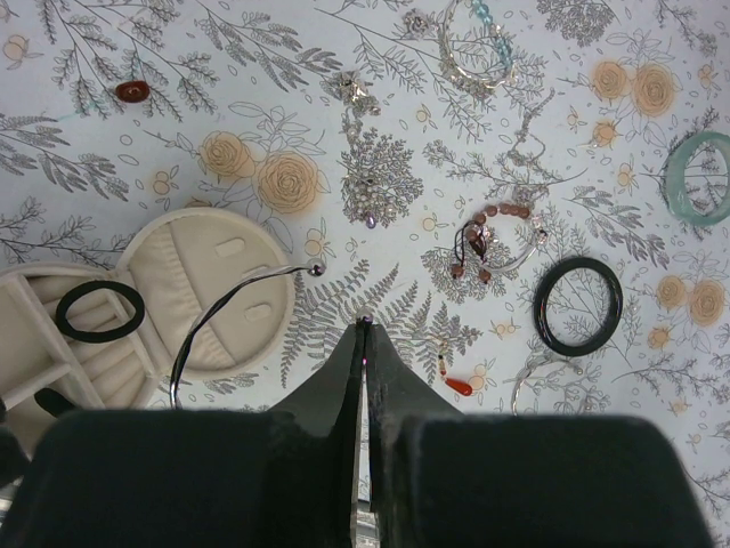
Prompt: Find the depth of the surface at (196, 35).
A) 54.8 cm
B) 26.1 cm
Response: B) 26.1 cm

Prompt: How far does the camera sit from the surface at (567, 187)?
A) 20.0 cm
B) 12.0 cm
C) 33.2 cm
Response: C) 33.2 cm

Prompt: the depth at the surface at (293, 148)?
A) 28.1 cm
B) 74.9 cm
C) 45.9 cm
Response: A) 28.1 cm

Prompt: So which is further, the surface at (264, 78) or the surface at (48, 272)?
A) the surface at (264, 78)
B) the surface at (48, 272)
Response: A) the surface at (264, 78)

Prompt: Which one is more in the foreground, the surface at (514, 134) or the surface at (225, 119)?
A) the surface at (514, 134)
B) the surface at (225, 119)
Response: B) the surface at (225, 119)

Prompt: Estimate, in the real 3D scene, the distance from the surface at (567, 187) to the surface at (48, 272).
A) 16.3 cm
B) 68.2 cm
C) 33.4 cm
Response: C) 33.4 cm

